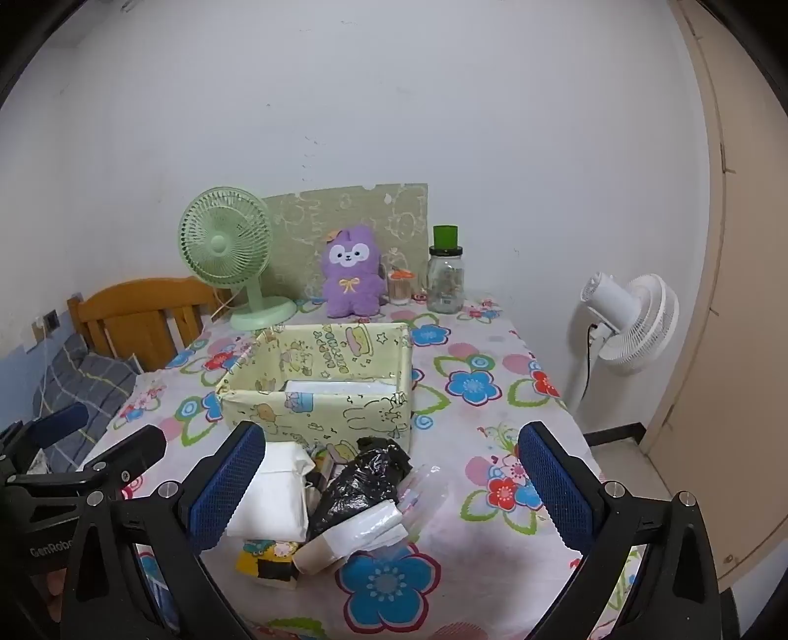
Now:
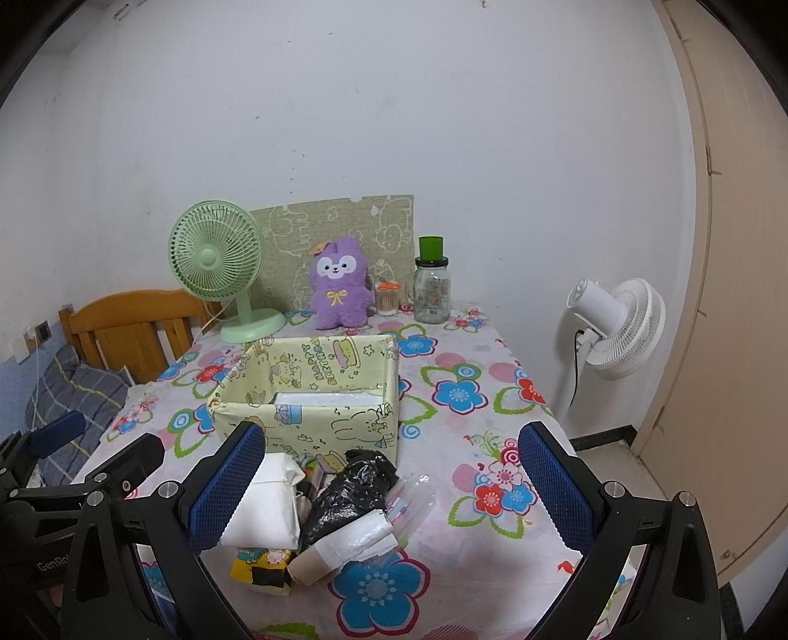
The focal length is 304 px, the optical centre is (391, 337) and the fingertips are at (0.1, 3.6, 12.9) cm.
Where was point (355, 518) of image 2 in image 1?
[365, 509]
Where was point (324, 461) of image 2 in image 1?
[334, 450]
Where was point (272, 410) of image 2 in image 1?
[282, 398]
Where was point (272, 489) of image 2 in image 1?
[281, 479]
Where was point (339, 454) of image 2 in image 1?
[351, 443]
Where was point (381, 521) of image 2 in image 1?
[392, 511]
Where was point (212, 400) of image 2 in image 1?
[220, 387]
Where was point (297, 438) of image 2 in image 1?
[308, 427]
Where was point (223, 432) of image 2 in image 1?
[231, 421]
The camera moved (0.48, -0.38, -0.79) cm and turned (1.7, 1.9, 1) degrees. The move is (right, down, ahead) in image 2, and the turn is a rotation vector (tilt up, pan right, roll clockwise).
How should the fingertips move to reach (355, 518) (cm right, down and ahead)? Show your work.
In image 1: (365, 509)
Lens distortion: too large to triangulate
Depth ~ 22.9 cm
Right of the camera ~ -3.2 cm
Down from the camera ~ 15.8 cm
From the fingertips = (right, down, depth) - fingertips = (-3.2, 15.8, 22.9) - (0.1, 3.6, 12.9) = (-3.3, 12.2, 10.0) cm
Between the fingers? no
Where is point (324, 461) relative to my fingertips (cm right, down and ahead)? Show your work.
In image 1: (334, 450)
Lens distortion: small
Without the rotation = (334, 450) rotated by (-1.7, -1.9, -1) degrees = (325, 462)
Disparity in x = 325 - 324 = 1 px, too small to triangulate
Depth ~ 29.7 cm
Right of the camera ~ -7.1 cm
Down from the camera ~ 13.1 cm
From the fingertips = (right, down, depth) - fingertips = (-7.1, 13.1, 29.7) - (0.1, 3.6, 12.9) = (-7.2, 9.5, 16.8) cm
Between the fingers? no
